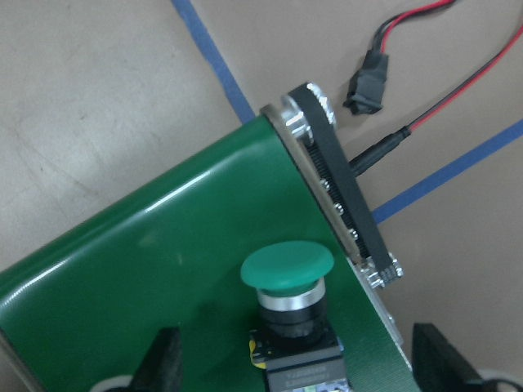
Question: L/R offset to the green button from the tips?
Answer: left by 0.4 cm

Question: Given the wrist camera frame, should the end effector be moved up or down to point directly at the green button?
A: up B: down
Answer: A

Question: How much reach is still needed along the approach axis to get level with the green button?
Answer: 1.0 cm

